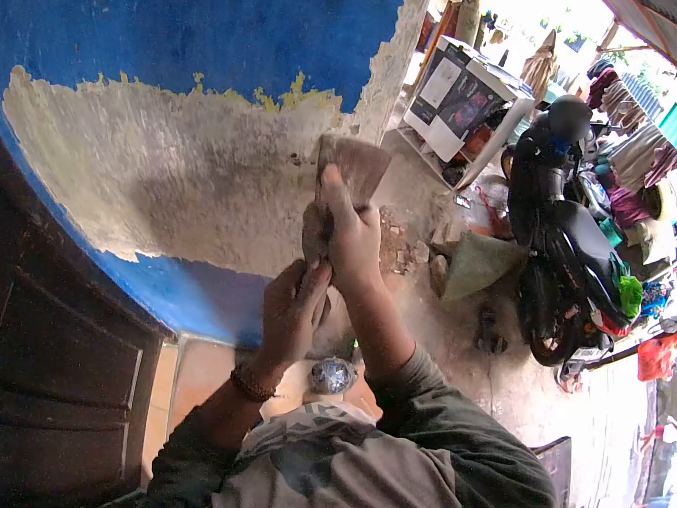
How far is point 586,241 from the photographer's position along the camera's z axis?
1066 millimetres

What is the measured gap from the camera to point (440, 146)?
1.888 m

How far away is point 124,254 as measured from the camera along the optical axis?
0.545m

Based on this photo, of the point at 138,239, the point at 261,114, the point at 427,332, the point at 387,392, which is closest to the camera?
the point at 261,114

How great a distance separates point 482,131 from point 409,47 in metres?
1.711

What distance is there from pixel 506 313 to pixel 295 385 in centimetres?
125.7

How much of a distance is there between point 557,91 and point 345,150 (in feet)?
10.212

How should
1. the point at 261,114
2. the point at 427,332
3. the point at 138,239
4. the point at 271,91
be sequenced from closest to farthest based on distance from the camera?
1. the point at 271,91
2. the point at 261,114
3. the point at 138,239
4. the point at 427,332

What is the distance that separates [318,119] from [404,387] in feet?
1.011

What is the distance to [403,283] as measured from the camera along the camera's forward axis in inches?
61.76

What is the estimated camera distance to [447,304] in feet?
4.997

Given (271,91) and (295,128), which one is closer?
(271,91)

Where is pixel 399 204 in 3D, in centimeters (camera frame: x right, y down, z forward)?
(37.5, -30.4, 178.5)

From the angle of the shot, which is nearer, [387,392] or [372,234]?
[372,234]

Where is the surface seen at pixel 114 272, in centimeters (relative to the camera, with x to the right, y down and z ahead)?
(-60.3, 5.0, 62.5)

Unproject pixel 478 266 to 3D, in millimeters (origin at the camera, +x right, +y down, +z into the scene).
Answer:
(797, 75, 1557)

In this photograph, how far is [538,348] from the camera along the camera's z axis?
4.875ft

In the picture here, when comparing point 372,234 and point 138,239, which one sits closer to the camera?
point 372,234

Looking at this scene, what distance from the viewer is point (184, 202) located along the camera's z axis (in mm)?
377

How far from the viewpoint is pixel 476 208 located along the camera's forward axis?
192.3 centimetres

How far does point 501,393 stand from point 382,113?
1.718 m

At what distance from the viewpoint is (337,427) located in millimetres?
335

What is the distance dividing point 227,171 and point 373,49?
21.3 cm
